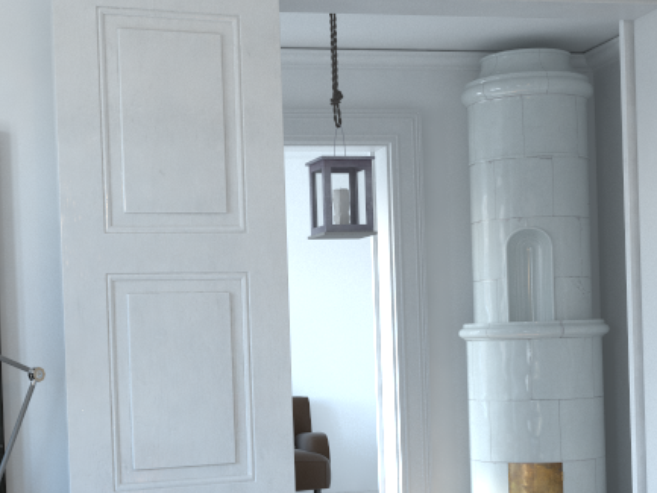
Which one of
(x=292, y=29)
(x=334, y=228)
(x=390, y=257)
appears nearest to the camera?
(x=334, y=228)

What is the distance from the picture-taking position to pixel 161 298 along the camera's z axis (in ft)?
12.4

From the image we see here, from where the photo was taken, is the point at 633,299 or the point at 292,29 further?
the point at 292,29

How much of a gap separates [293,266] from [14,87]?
743 cm

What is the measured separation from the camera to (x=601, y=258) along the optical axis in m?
7.55

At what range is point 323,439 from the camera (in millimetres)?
10377

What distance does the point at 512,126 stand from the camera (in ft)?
22.8

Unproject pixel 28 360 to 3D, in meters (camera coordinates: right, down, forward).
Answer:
(-0.86, 0.32, 3.80)

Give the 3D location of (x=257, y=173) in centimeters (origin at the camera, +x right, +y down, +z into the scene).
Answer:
(-21, -21, 392)

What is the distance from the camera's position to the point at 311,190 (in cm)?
562

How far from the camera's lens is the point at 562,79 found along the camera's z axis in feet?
22.8

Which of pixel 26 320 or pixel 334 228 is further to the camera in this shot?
pixel 334 228

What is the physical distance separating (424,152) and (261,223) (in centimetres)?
356

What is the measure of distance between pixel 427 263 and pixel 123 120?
3.75m

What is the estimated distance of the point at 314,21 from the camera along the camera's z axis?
259 inches

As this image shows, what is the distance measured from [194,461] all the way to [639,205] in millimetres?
1804

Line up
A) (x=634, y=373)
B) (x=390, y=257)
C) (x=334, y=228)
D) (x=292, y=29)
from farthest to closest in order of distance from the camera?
(x=390, y=257)
(x=292, y=29)
(x=334, y=228)
(x=634, y=373)

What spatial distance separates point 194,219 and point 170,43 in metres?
0.50

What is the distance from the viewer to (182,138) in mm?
3835

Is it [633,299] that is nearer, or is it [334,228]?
[633,299]

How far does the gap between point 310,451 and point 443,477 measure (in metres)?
3.21

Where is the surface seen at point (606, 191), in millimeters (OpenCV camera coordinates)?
(1524, -294, 7501)

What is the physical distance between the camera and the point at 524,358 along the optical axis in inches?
268
